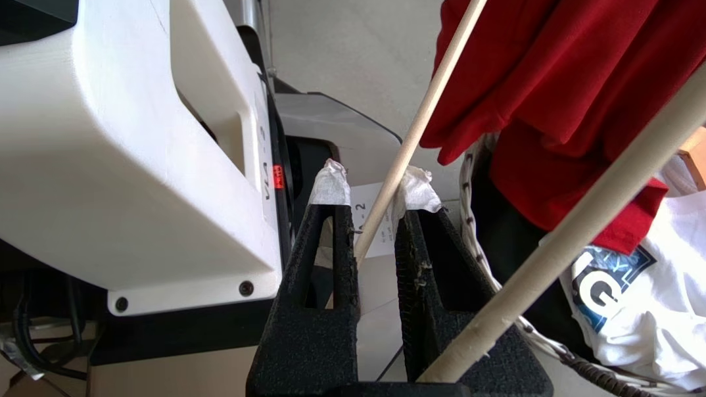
How much distance separates the camera from the white printed T-shirt @ (668, 298)? about 448 millimetres
How much distance separates the camera from point (495, 247)? about 512 millimetres
How much distance separates the camera from point (220, 251)? about 237 millimetres
How much distance separates the camera from point (183, 252)? about 230 millimetres
How much distance separates the camera from point (304, 129)? about 622 millimetres
